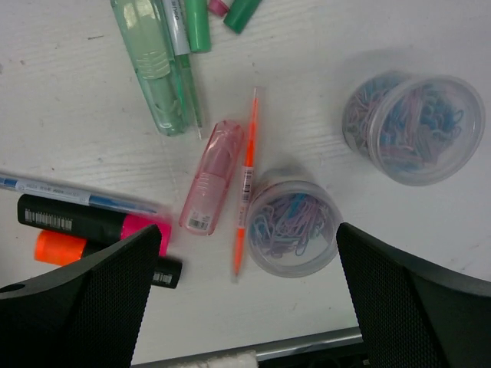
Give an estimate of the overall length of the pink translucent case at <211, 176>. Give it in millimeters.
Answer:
84 millimeters.
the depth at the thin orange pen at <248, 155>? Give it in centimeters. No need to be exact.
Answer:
20 centimeters.
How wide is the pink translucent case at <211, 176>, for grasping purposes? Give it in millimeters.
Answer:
24 millimeters.
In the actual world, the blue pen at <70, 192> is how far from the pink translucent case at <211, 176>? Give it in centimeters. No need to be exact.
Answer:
10 centimeters.
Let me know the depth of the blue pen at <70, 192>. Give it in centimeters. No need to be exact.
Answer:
21 centimeters.
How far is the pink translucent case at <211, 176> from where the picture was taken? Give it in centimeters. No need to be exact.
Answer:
20 centimeters.
